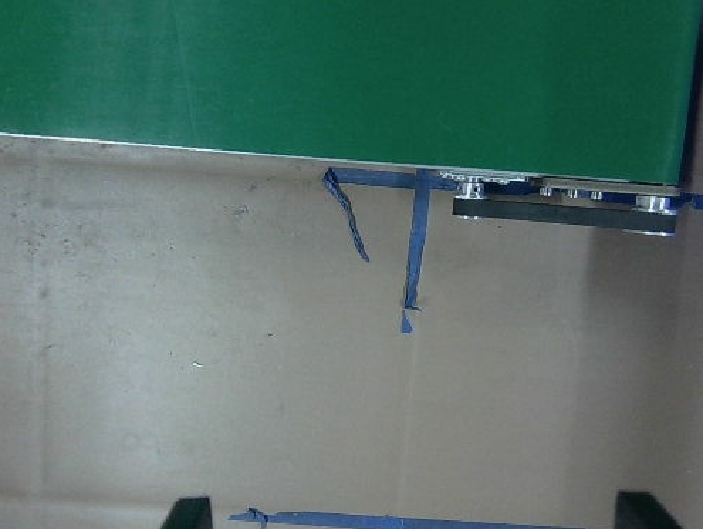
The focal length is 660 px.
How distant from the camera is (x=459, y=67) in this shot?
35.7 cm

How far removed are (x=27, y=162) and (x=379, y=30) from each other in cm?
24.4

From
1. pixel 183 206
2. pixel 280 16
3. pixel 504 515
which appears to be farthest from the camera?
pixel 504 515

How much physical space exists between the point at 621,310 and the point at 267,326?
0.239m

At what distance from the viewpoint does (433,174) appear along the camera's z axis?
43.1 centimetres

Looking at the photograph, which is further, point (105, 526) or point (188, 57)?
point (105, 526)

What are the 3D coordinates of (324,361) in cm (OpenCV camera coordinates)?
(-1.8, 6.6, 44.7)

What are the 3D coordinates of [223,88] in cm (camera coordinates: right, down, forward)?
(-6.9, -9.5, 35.8)

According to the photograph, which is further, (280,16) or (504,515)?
(504,515)

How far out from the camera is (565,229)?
43.6 cm

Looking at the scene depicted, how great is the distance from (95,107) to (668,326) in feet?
1.262

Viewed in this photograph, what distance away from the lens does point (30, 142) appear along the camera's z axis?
428 millimetres

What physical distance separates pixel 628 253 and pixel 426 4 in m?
0.213

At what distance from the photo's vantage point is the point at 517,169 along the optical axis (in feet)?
1.187

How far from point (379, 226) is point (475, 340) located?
101mm

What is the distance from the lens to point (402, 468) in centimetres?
45.7

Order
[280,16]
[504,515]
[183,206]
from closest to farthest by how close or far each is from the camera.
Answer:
[280,16] → [183,206] → [504,515]

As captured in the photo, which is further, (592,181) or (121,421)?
(121,421)

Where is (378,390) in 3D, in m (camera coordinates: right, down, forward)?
(0.018, 0.086, 0.450)

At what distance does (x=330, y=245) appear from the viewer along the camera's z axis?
43.7 centimetres

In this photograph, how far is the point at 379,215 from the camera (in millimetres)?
435

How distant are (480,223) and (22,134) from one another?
27.8 centimetres

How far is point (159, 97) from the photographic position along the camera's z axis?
1.178 ft
